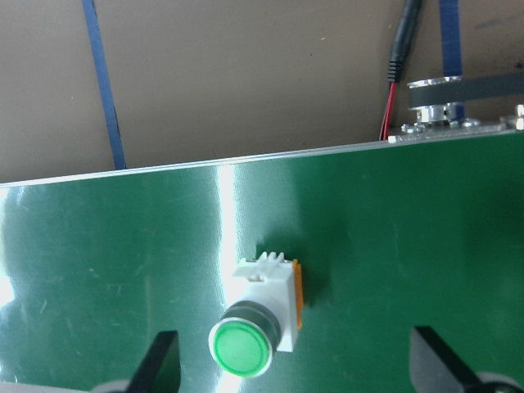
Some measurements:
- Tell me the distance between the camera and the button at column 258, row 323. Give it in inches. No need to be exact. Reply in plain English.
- Close to 7 in.
